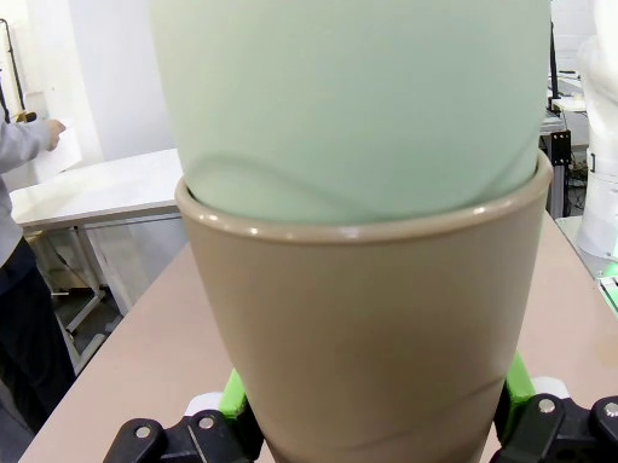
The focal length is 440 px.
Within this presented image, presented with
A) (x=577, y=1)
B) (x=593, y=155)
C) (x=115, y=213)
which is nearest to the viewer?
(x=593, y=155)

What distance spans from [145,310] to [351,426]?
549mm

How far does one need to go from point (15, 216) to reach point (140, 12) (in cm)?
136.9

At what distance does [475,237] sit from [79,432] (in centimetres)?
45.7

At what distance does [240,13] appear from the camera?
0.193 feet

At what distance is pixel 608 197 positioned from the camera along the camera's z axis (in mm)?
641

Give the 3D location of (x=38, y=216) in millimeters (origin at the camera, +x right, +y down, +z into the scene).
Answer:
(-849, -38, 1191)

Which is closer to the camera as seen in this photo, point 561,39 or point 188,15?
point 188,15

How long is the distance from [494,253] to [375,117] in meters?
0.032

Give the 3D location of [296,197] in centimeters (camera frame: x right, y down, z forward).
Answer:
(-0.2, -0.5, 7.0)

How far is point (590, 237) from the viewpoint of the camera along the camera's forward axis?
0.694 meters

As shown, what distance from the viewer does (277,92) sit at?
63 millimetres

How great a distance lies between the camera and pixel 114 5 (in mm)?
1805

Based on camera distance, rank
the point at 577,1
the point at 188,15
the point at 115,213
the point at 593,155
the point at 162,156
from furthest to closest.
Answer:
1. the point at 577,1
2. the point at 162,156
3. the point at 115,213
4. the point at 593,155
5. the point at 188,15

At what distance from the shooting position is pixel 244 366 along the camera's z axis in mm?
93

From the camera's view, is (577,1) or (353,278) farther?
(577,1)

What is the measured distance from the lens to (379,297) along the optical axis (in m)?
0.071

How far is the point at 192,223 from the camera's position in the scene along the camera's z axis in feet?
0.262

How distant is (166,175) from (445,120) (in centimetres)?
129.6

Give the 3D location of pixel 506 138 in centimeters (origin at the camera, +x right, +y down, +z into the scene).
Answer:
(3.3, -1.5, 6.7)

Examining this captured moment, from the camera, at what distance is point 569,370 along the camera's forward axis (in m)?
0.336

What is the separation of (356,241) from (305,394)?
38 mm

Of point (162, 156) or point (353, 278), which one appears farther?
point (162, 156)
